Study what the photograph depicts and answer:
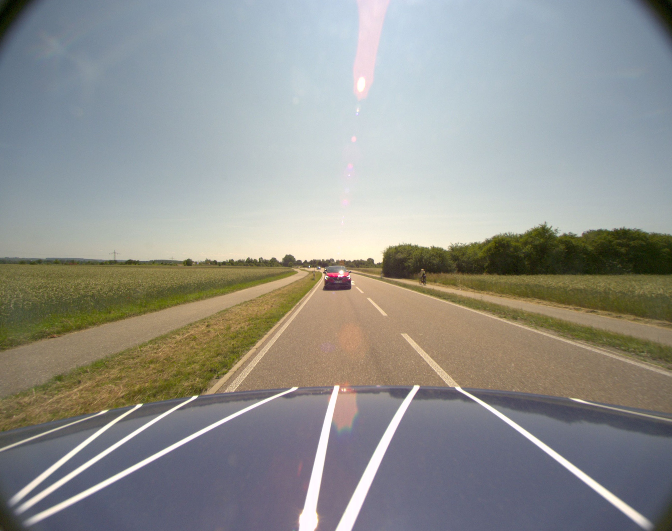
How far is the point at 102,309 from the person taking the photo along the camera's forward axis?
8793mm

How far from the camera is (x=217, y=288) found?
17220 millimetres

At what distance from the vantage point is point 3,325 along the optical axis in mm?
6318

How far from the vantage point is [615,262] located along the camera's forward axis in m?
31.1

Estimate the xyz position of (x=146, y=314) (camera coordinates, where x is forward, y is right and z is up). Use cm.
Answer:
(917, -743, -178)

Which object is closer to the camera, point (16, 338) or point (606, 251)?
point (16, 338)

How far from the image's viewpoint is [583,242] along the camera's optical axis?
1353 inches

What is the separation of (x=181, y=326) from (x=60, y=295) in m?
6.60

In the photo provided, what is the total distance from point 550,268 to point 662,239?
16.2 meters

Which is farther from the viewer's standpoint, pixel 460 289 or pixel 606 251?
pixel 606 251

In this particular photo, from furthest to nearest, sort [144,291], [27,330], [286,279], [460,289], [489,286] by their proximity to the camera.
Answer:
[286,279] > [460,289] > [489,286] > [144,291] > [27,330]

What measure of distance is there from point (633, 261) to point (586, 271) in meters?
6.76

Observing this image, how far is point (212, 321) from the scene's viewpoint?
787 cm

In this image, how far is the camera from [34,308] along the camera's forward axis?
7335 millimetres

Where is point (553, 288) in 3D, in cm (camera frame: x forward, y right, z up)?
(1268, 1162, -112)

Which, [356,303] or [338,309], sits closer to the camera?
[338,309]

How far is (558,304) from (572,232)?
3525cm

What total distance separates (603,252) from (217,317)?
4875 centimetres

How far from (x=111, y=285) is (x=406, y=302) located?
589 inches

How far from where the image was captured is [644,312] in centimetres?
893

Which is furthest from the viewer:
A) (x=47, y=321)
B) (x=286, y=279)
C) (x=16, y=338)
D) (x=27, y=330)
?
(x=286, y=279)

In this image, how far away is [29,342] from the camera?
573cm

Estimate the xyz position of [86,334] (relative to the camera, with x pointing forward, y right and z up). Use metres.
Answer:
(6.85, -7.26, -1.93)
